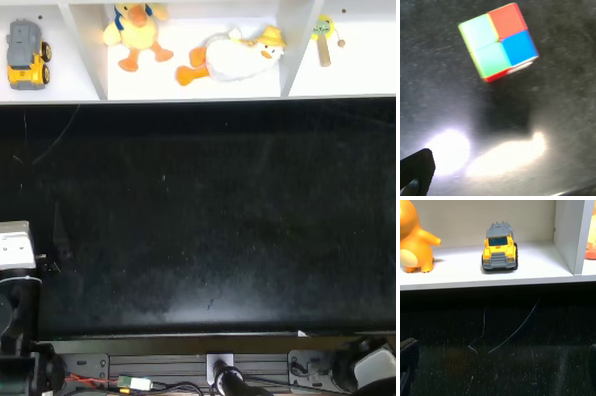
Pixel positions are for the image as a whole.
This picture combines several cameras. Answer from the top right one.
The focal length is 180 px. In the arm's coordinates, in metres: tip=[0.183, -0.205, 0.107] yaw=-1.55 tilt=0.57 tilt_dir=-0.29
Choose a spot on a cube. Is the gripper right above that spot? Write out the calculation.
Cube: at (499, 40)
Going straight down, the gripper lands at: (509, 121)
Error right in the image ≈ -0.010 m
Error up in the image ≈ 0.075 m
Image right, in the arm's axes = (cos(yaw), sin(yaw)) = (cos(-1.55), sin(-1.55)) = (0.021, -1.000)
Image up, in the arm's axes = (-sin(yaw), cos(yaw)) = (1.000, 0.021)
Move = error right * image right + error up * image up = -0.010 * (0.021, -1.000) + 0.075 * (1.000, 0.021) = (0.075, 0.012) m
New position = tip + move = (0.183, -0.205) + (0.075, 0.012) = (0.258, -0.193) m
Distance to move = sqrt(0.075^2 + 0.012^2) = 0.076 m
Lined up (within 0.02 m)? 0.076 >= 0.02, so no
